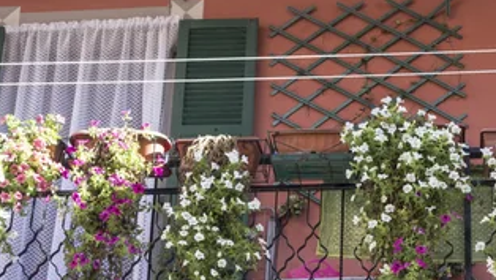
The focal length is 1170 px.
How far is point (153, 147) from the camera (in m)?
6.16
